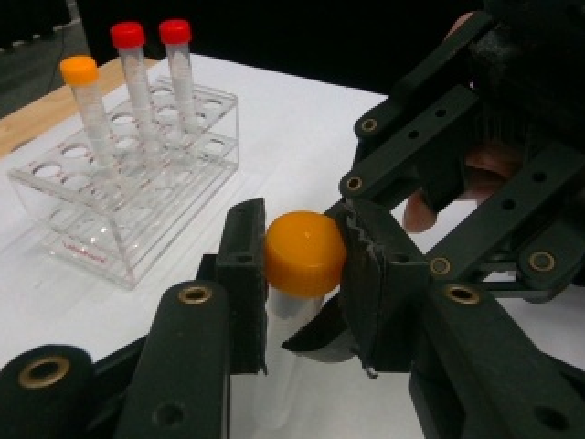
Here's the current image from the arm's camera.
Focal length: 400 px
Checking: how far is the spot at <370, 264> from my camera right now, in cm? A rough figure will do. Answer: It's 8 cm away.
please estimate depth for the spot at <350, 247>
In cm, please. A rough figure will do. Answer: Looks like 9 cm.
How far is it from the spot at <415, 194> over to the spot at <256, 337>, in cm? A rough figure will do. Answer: My estimate is 11 cm.
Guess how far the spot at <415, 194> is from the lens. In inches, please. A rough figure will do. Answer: That's 6 in.
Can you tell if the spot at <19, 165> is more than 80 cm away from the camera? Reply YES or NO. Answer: NO
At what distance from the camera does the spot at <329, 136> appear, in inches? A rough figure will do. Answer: The spot at <329, 136> sits about 16 in away.
